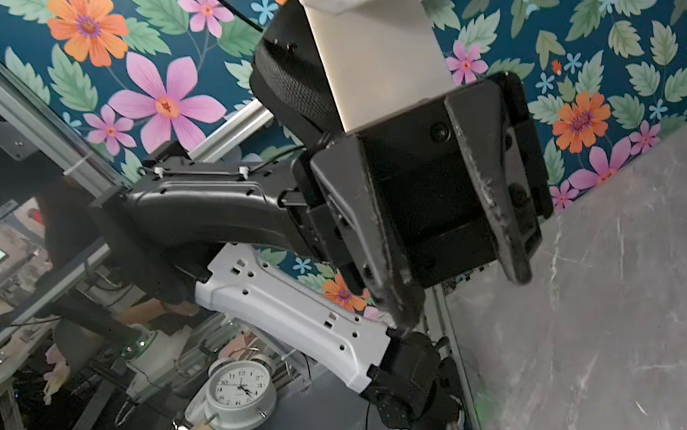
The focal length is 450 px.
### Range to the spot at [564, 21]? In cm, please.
About 65.7 centimeters.

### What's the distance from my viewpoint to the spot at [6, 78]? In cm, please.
About 72.4 centimeters.

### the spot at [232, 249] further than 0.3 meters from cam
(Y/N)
Y.

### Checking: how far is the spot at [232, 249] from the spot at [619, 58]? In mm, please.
About 638 millimeters.

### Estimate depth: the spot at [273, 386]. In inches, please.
About 34.0 inches.

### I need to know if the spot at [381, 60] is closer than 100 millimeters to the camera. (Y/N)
N.

